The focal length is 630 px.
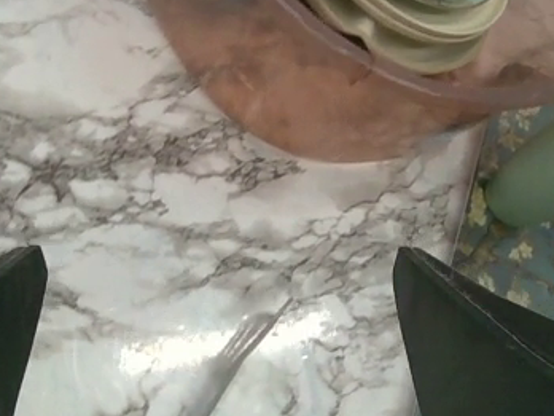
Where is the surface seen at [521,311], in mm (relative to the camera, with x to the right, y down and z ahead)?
(40, 17, 105)

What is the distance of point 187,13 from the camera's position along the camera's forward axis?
43.5 centimetres

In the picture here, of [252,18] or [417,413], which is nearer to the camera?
[252,18]

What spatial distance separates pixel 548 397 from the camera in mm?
77

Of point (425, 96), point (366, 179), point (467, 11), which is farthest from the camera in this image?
point (467, 11)

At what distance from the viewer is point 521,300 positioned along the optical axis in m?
0.55

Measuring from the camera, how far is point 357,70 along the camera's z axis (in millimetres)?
353

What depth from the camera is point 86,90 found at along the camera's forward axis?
0.45 metres

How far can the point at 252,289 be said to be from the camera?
0.45 m

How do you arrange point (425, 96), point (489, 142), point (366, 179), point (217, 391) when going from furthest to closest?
point (489, 142) > point (366, 179) > point (217, 391) > point (425, 96)

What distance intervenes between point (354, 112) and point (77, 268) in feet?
0.69

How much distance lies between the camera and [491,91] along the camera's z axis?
39.2 cm

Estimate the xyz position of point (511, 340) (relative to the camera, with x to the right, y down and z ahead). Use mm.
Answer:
(33, 19, 91)

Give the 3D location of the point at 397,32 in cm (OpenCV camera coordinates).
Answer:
(10.6, -15.5, 55.0)

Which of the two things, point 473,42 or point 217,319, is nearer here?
point 217,319

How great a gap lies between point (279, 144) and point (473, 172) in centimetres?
20.4

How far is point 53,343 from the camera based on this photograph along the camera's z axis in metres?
0.38

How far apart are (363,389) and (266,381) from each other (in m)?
0.08

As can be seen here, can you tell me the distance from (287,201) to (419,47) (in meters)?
0.20

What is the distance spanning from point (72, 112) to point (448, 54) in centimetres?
34.0

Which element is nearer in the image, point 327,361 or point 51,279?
point 51,279

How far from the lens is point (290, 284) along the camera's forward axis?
1.520 feet

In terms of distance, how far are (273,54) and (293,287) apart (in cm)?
17.2
